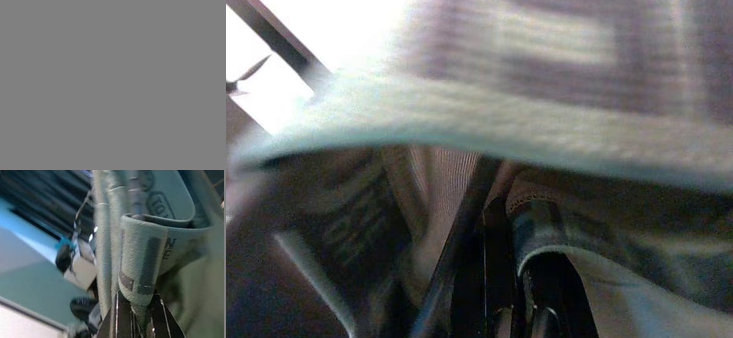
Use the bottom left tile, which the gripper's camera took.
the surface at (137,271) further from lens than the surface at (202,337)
No.
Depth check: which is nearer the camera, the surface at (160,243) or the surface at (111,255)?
The surface at (160,243).
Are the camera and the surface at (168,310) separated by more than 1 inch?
Yes.
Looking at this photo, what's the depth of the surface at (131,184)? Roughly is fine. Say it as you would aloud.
Four inches.
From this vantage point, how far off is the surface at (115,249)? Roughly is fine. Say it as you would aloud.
Four inches.
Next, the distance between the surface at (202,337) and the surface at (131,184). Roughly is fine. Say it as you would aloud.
Three inches.
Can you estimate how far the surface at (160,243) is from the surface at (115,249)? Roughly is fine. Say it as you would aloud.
One inch.
